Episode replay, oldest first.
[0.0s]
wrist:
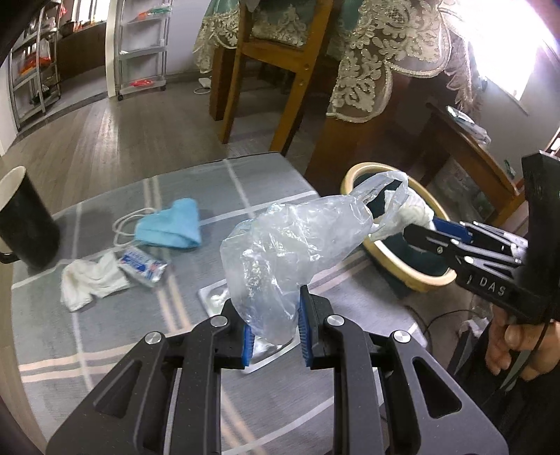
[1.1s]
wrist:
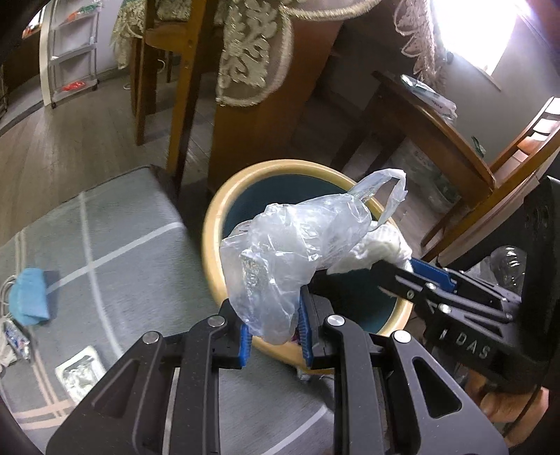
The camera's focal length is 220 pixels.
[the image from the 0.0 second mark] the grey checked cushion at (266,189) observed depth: 31.0 cm.
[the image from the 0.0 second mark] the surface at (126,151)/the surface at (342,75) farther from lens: The surface at (126,151).
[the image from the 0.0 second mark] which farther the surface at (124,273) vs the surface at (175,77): The surface at (175,77).
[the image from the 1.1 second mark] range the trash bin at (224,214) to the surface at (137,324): 13.8 cm.
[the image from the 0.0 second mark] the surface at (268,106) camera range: 109.9 cm.
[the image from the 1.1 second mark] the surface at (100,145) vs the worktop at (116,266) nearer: The worktop at (116,266).
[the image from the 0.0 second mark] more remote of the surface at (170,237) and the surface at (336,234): The surface at (170,237).
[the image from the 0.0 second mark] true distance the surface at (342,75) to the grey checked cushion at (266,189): 26.7 cm.
